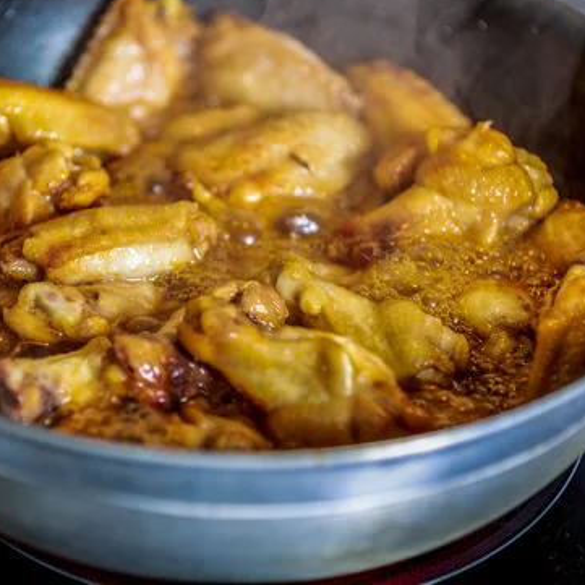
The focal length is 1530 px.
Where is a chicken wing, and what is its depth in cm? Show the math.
Location: (298, 376)
Edge pixels: (182, 324), (415, 428)
Apparent size = sqrt((415 - 182)^2 + (428 - 324)^2) = 255 px
Real size: about 7.5 cm
Distance = focal length * real size / apparent size = 1530 * 7.5 / 255 = 45.0 cm
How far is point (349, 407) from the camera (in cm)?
44.4
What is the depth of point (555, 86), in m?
0.578
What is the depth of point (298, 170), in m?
0.570
